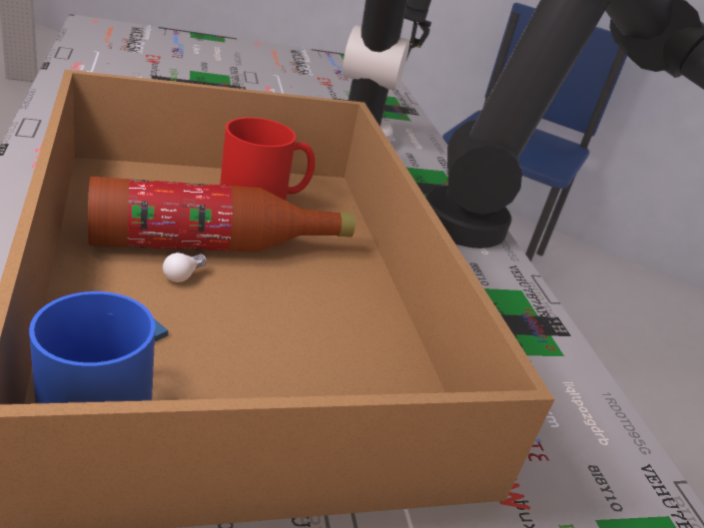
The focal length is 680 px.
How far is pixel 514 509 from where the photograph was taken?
573mm

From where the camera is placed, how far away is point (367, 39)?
1061 mm

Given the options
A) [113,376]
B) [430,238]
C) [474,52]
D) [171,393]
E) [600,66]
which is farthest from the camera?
[474,52]

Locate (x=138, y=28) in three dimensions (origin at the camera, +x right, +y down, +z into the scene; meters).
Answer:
(-0.454, -0.501, 1.469)

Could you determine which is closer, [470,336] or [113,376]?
[113,376]

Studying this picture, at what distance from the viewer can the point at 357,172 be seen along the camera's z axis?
38.52 inches

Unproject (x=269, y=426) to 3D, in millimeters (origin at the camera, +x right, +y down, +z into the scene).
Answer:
(-56, 110, 461)

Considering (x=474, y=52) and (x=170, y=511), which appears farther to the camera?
(x=474, y=52)

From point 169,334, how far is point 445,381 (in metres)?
0.276

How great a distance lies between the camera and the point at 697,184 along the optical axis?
2561 mm

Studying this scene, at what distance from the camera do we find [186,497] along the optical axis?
0.483 metres

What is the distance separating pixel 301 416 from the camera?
0.463m

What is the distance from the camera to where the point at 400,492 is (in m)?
0.538

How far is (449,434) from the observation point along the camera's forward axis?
20.11 inches

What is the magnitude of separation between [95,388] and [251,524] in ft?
0.510

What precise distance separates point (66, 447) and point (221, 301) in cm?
31.1

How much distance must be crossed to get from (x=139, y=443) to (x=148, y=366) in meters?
0.071

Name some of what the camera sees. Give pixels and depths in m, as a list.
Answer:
- mug (262, 159): 0.826 m
- bottle (200, 217): 0.755 m
- bulb (182, 265): 0.725 m
